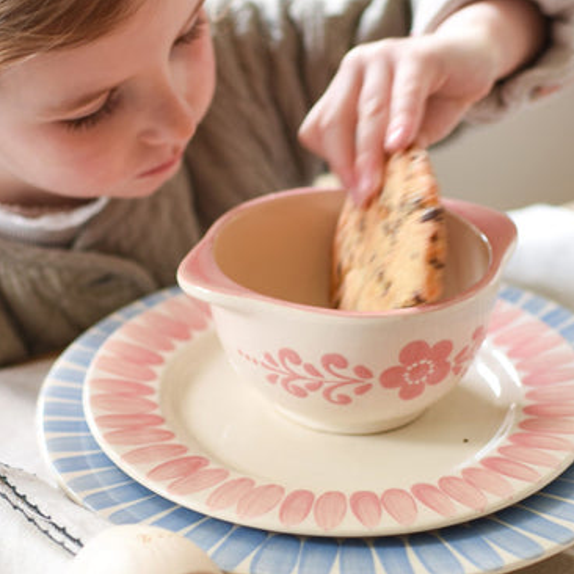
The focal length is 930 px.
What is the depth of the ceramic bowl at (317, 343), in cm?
50.5
